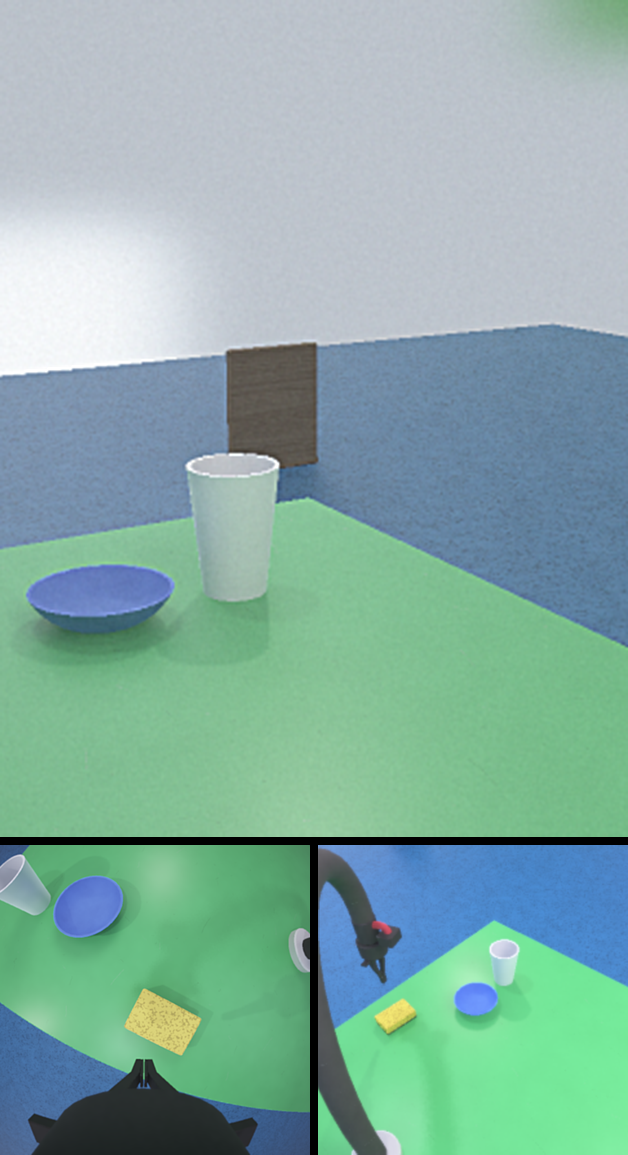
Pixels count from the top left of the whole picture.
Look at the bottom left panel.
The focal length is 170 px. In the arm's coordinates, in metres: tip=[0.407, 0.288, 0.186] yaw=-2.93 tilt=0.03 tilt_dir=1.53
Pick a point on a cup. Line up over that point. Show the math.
Cup: at (20, 887)
Going straight down, the gripper lands at: (145, 1035)
Error right in the picture: about -0.173 m
Error up in the picture: about 0.204 m
Picture right, in the arm's axes = (cos(yaw), sin(yaw)) = (cos(-2.93), sin(-2.93)) = (-0.978, -0.210)
Picture up, in the arm's axes = (-sin(yaw), cos(yaw)) = (0.210, -0.978)
Move = error right * picture right + error up * picture up = -0.173 * (-0.978, -0.210) + 0.204 * (0.210, -0.978) = (0.212, -0.163) m
Goal = tip + move = (0.407, 0.288) + (0.212, -0.163) = (0.619, 0.125) m
Distance to move = sqrt(0.212^2 + (-0.163)^2) = 0.267 m
Lined up before the move (within 0.02 m)? 0.267 >= 0.02, so no
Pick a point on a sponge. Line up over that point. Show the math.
Sponge: at (162, 1022)
Going straight down, the gripper lands at: (145, 1035)
Error right in the picture: about 0.022 m
Error up in the picture: about 0.022 m
Picture right, in the arm's axes = (cos(yaw), sin(yaw)) = (cos(-2.93), sin(-2.93)) = (-0.978, -0.210)
Picture up, in the arm's axes = (-sin(yaw), cos(yaw)) = (0.210, -0.978)
Move = error right * picture right + error up * picture up = 0.022 * (-0.978, -0.210) + 0.022 * (0.210, -0.978) = (-0.017, -0.026) m
Goal = tip + move = (0.407, 0.288) + (-0.017, -0.026) = (0.390, 0.262) m
Distance to move = sqrt((-0.017)^2 + (-0.026)^2) = 0.031 m
Lined up before the move (within 0.02 m)? 0.031 >= 0.02, so no
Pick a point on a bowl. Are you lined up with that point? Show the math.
Bowl: at (88, 906)
Going straight down, the gripper lands at: (145, 1035)
Error right in the picture: about -0.093 m
Error up in the picture: about 0.196 m
Picture right, in the arm's axes = (cos(yaw), sin(yaw)) = (cos(-2.93), sin(-2.93)) = (-0.978, -0.210)
Picture up, in the arm's axes = (-sin(yaw), cos(yaw)) = (0.210, -0.978)
Move = error right * picture right + error up * picture up = -0.093 * (-0.978, -0.210) + 0.196 * (0.210, -0.978) = (0.132, -0.172) m
Goal = tip + move = (0.407, 0.288) + (0.132, -0.172) = (0.539, 0.116) m
Distance to move = sqrt(0.132^2 + (-0.172)^2) = 0.217 m
Lined up (within 0.02 m)? 0.217 >= 0.02, so no
